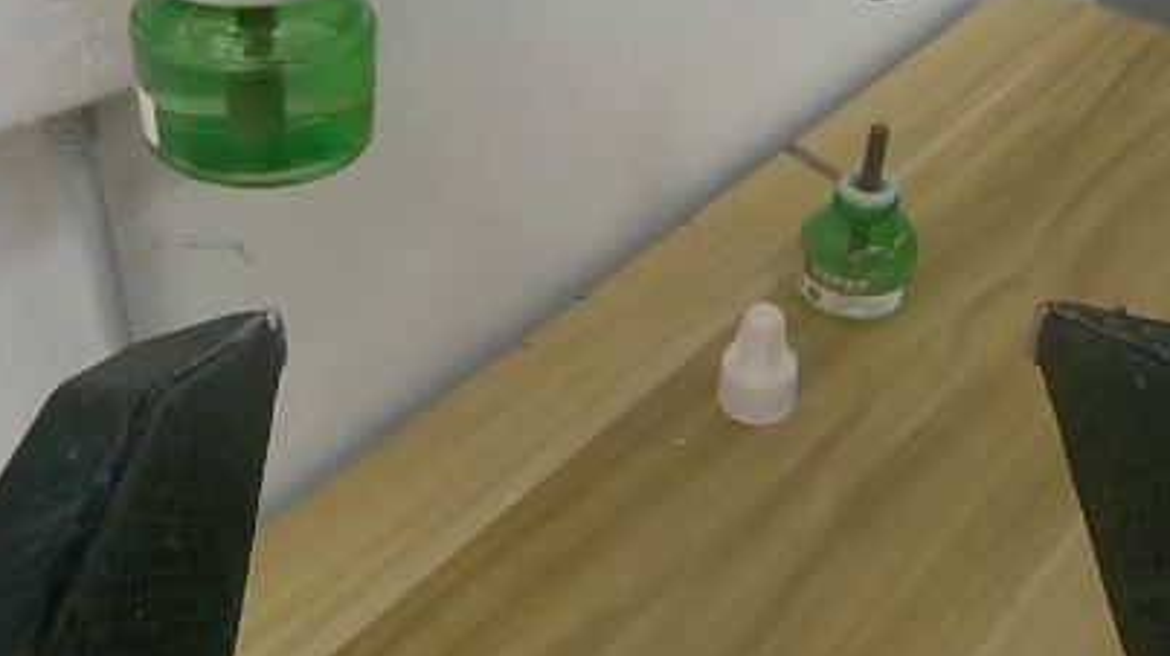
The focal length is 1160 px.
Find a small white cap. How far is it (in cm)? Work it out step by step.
Pixel: (759, 381)
Edge pixels: (759, 306), (759, 425)
Apparent size = 425 − 306 = 119 px
Actual size ≈ 4.3 cm
Distance from the camera = focal length × actual size / apparent size = 1160 × 4.3 / 119 = 41.9 cm
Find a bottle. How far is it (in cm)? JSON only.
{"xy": [863, 242], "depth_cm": 42.2}
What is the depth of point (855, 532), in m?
0.37
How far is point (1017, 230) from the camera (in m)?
0.47
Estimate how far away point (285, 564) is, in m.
0.37
